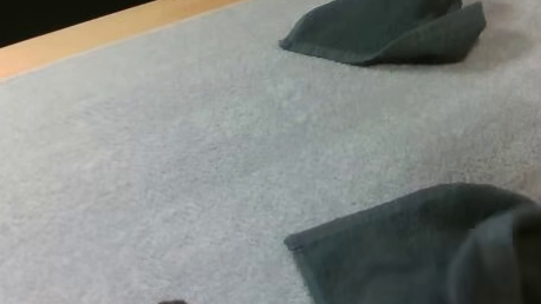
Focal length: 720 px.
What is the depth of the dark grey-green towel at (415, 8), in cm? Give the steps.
True size: about 17.2 cm
Edge pixels: (311, 10), (481, 7)
Size in the image = sqrt((481 - 311)^2 + (10 - 7)^2) = 170 px
Distance = focal length * true size / size in the image = 720 * 17.2 / 170 = 72.8 cm
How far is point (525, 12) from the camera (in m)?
0.763
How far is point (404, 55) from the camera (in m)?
0.684
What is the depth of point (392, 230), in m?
0.530
